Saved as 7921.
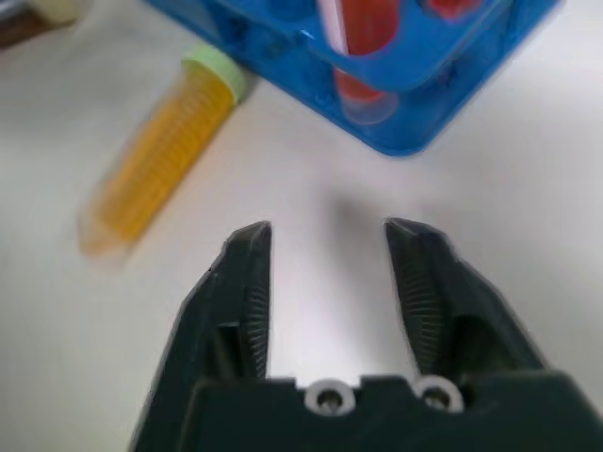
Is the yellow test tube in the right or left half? left
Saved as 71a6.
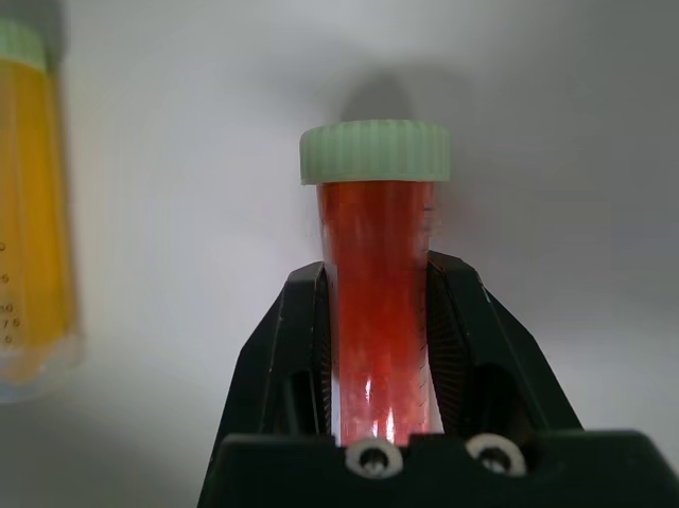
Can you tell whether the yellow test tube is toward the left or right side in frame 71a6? left
